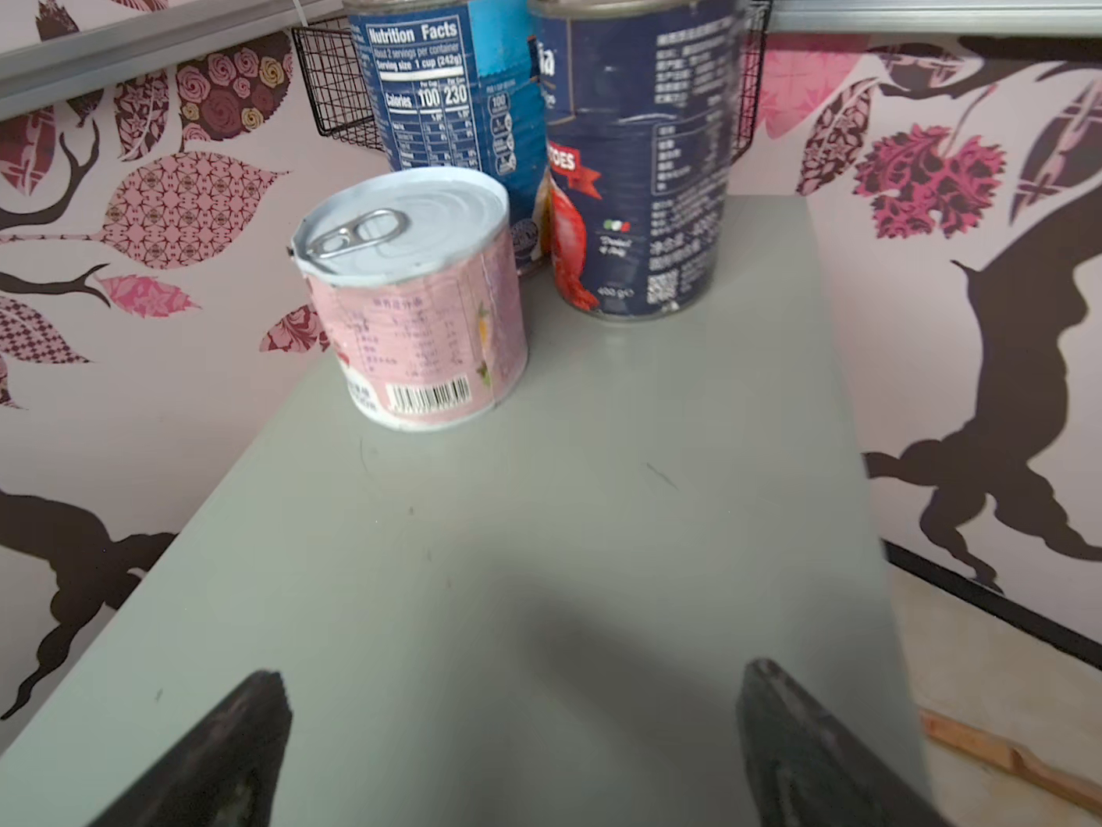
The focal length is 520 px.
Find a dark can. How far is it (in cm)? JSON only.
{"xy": [638, 26], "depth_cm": 15.6}
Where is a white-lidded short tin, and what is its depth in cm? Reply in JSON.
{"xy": [403, 257], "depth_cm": 16.3}
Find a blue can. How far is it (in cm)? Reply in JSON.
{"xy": [440, 23], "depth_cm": 18.5}
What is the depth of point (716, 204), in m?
0.206
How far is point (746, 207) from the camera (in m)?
0.278
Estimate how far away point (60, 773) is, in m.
0.128
